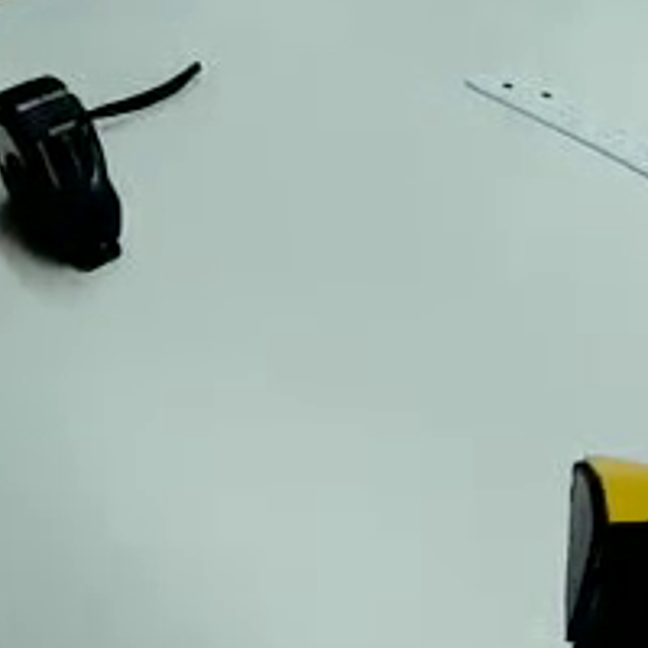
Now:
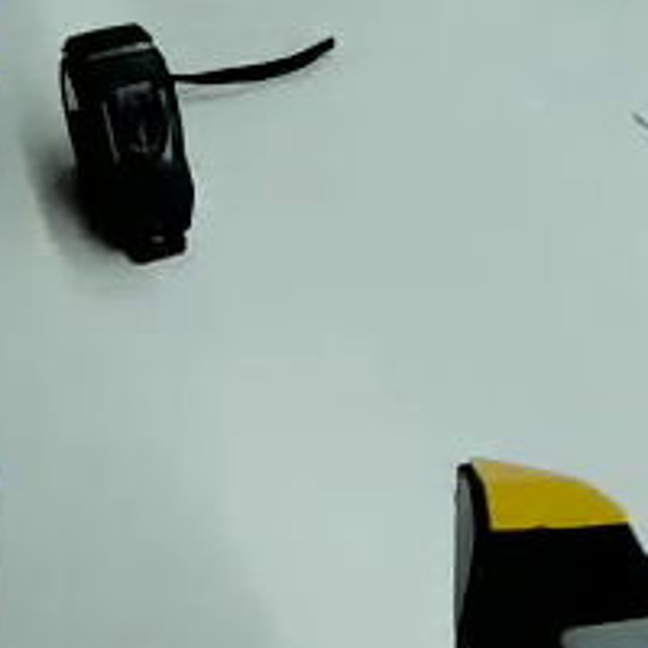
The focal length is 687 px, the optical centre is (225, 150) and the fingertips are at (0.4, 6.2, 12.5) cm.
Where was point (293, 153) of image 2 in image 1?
[189, 165]
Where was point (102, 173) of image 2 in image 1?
[40, 201]
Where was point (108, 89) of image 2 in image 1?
[42, 131]
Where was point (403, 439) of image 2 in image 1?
[349, 415]
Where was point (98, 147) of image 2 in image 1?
[37, 181]
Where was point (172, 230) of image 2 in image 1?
[111, 240]
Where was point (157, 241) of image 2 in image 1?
[102, 248]
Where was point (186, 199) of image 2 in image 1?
[115, 212]
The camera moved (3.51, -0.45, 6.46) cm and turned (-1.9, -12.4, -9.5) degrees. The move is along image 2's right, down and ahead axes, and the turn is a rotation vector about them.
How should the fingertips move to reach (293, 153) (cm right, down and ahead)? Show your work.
Match in image 1: (189, 165)
Lens distortion: small
Without the rotation = (189, 165) rotated by (1.9, 12.4, 9.5) degrees = (338, 148)
Shift in x = 338 - 293 = 45 px
Pixels from centre = 338 - 225 = 113 px
Depth = (focal length · move right - pixels from centre · move ahead) / shift = (687 · 3.51 - 113 · 6.46) / 45 = (2411.37 - 729.98) / 45 = 1681.39 / 45 = 37.4 cm
Right of the camera = (x - centre x) · depth / focal length = (293 - 225) · 37.4 / 687 = 3.7 cm
Down from the camera = (y - centre y) · depth / focal length = (153 - 150) · 37.4 / 687 = 0.2 cm
Offset = (right, down, depth) - fingertips = (3.7, 0.2, 37.4) - (0.4, 6.2, 12.5) = (3.3, -6.0, 24.9) cm
Would the fingertips close on that exact spot? no
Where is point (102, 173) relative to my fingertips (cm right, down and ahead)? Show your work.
Match in image 1: (40, 201)
Lens distortion: small
Without the rotation = (40, 201) rotated by (1.9, 12.4, 9.5) degrees = (189, 159)
Shift in x = 189 - 102 = 87 px
Pixels from centre = 189 - 225 = -36 px
Depth = (focal length · move right - pixels from centre · move ahead) / shift = (687 · 3.51 - (-36) · 6.46) / 87 = (2411.37 - (-232.56)) / 87 = 2643.93 / 87 = 30.4 cm
Right of the camera = (x - centre x) · depth / focal length = (102 - 225) · 30.4 / 687 = -5.4 cm
Down from the camera = (y - centre y) · depth / focal length = (173 - 150) · 30.4 / 687 = 1.0 cm
Offset = (right, down, depth) - fingertips = (-5.4, 1.0, 30.4) - (0.4, 6.2, 12.5) = (-5.8, -5.2, 17.9) cm
Would the fingertips close on that exact spot? no
